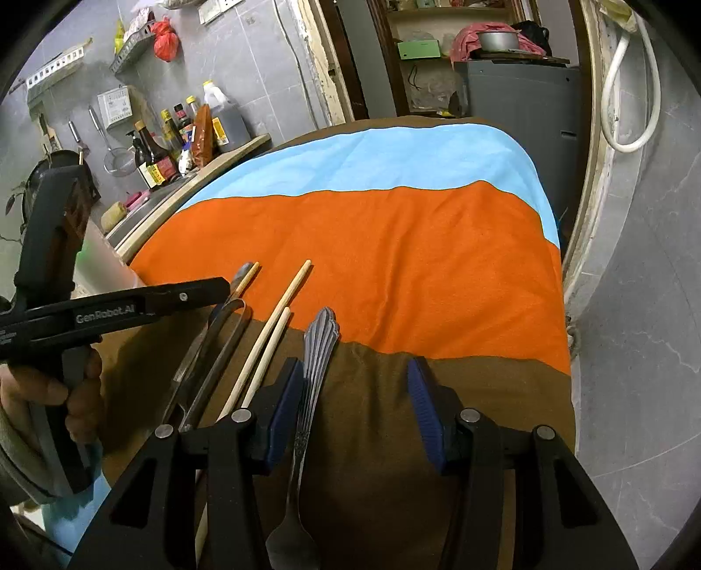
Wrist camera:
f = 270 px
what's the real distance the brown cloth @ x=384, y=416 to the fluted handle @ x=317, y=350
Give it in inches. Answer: About 1.9 inches.
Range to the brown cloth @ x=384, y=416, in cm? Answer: The depth is 10.9 centimeters.
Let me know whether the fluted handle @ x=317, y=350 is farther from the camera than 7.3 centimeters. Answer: Yep.
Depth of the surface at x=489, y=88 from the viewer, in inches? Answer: Looks like 24.5 inches.
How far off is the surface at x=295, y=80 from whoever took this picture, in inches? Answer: It's about 21.0 inches away.
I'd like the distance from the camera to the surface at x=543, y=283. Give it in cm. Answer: The camera is 14.0 centimeters from the surface at x=543, y=283.
